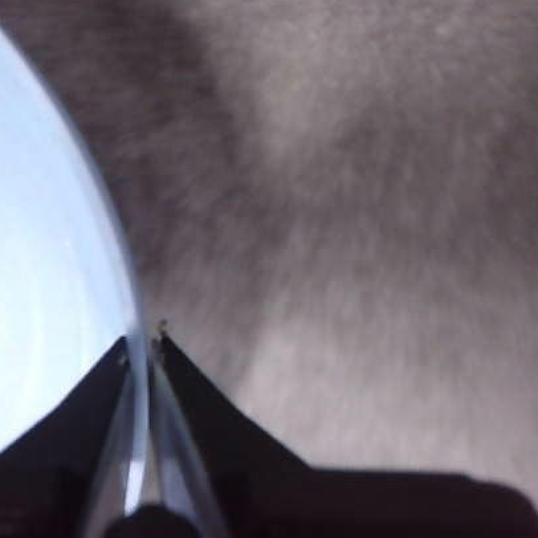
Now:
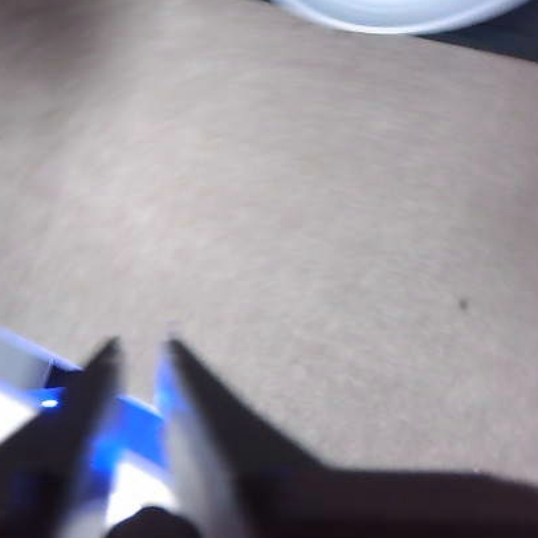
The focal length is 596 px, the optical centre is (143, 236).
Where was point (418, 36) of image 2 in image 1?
out of view
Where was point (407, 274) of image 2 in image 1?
hidden
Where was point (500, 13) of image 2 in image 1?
out of view
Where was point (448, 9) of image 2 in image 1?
out of view
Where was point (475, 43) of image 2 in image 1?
out of view
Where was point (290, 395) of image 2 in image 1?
out of view
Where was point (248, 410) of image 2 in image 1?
on the gripper
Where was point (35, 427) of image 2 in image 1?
on the gripper
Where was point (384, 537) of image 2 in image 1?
on the gripper
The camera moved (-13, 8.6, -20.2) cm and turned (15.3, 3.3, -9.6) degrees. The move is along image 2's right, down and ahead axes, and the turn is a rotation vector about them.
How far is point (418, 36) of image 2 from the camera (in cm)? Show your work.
Same point in image 1: out of view, so can't triangulate
Depth by eye ≈ 33.9 cm
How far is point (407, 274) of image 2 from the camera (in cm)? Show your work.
Same point in image 1: hidden, so can't triangulate
Depth by eye ≈ 33.0 cm
